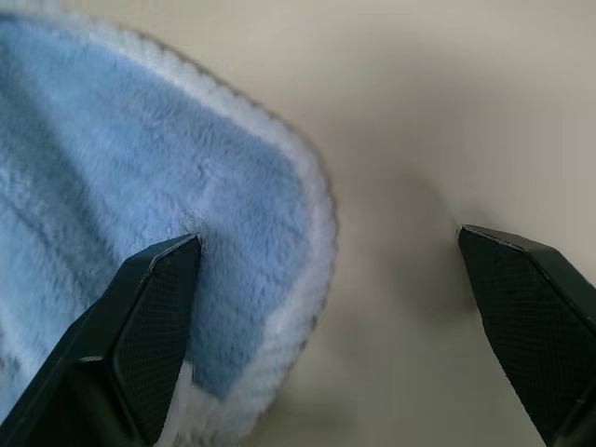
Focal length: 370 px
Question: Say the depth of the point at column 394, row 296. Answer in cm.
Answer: 9.4 cm

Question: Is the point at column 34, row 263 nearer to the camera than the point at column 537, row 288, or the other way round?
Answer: the point at column 537, row 288

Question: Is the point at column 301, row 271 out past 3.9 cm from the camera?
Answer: yes

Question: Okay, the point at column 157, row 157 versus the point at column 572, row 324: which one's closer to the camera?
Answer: the point at column 572, row 324

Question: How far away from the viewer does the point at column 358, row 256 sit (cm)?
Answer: 9.6 cm

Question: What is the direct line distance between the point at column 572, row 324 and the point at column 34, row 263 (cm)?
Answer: 11.3 cm

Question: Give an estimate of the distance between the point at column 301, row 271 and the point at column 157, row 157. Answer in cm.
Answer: 5.2 cm

